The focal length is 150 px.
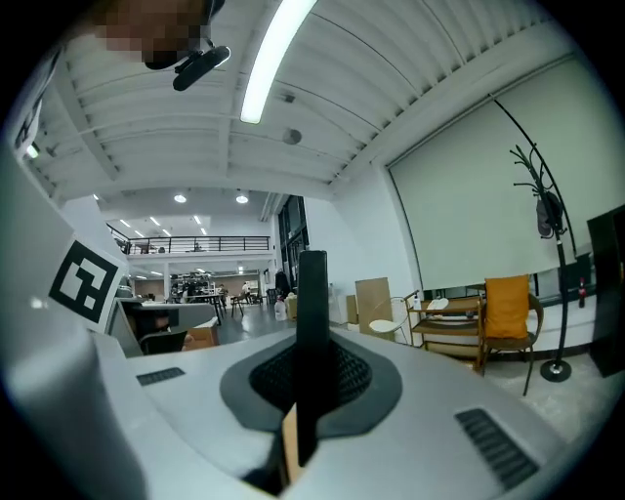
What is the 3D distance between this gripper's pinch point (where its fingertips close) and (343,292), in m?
2.701

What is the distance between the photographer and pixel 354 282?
7.908 ft

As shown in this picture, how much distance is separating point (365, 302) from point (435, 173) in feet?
6.617

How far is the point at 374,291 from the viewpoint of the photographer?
2.024 metres

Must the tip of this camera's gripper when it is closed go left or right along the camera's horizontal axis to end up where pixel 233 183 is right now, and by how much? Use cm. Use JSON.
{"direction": "left", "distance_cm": 122.8}

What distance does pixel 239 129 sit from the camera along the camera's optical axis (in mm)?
1358

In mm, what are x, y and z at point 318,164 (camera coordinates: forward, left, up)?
(2251, -66, 1483)

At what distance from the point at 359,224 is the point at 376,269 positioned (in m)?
0.761

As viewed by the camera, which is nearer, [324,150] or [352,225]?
[324,150]

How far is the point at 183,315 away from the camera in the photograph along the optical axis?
0.122 meters

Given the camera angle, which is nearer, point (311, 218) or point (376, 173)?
point (376, 173)

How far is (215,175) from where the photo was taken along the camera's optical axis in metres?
1.763

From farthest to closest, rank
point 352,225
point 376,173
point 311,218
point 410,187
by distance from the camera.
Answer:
point 311,218 > point 352,225 > point 376,173 > point 410,187

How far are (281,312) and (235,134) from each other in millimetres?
3459

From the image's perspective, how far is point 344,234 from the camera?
2636 mm

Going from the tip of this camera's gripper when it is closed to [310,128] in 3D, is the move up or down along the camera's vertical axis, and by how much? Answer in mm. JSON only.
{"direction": "up", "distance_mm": 1642}

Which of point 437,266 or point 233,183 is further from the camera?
point 233,183

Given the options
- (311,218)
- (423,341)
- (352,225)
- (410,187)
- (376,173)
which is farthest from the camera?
(311,218)

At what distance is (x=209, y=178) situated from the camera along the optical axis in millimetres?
1727

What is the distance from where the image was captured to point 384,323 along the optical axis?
1.563 meters

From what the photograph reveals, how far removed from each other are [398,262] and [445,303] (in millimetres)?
748

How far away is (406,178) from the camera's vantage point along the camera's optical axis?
5.670ft

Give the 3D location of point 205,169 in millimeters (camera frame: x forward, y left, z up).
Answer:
(1696, 1600, 1226)

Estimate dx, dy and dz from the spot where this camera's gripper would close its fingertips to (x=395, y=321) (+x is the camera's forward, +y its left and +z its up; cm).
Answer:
(160.4, -106.5, -85.6)

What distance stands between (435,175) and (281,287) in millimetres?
5710

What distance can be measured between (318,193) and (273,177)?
0.875 metres

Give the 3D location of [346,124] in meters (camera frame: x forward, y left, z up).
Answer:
(1.534, -0.405, 1.668)
